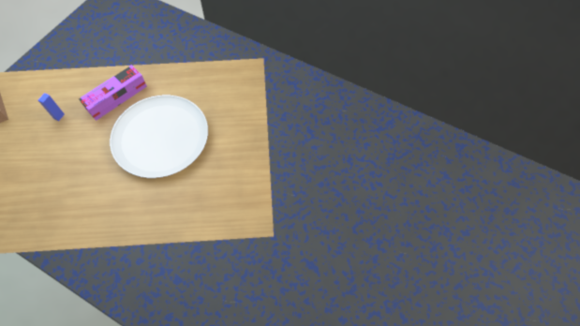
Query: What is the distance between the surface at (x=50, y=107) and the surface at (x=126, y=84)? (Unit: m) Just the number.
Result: 0.119
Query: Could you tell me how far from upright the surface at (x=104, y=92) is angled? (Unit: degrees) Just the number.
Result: 89
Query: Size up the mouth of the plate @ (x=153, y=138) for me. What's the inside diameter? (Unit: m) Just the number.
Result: 0.149
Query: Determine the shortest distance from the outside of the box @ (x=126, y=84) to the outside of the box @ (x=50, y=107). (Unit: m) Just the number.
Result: 0.034
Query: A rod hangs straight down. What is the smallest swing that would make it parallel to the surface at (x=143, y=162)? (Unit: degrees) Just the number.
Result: 90
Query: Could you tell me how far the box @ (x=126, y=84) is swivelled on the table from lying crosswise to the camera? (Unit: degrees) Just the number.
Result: 45
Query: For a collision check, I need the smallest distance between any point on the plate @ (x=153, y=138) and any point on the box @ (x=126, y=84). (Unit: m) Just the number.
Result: 0.025
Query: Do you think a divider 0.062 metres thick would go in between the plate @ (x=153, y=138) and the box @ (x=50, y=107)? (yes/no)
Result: yes
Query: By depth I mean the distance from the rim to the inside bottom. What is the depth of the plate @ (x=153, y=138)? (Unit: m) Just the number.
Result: 0.009
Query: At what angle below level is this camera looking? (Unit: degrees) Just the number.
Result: 62
